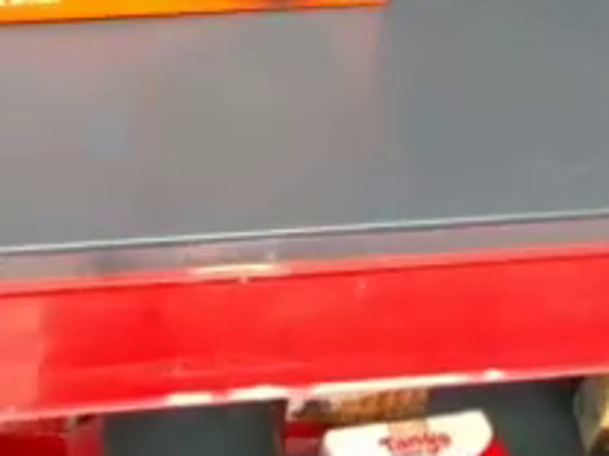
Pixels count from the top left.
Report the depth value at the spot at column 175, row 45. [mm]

340 mm

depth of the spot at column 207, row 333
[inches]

10.8 in

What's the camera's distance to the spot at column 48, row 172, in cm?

28.6 cm

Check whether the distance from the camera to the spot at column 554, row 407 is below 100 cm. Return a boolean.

true

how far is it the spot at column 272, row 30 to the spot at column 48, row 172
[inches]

4.2 in

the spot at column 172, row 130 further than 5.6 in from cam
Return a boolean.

true

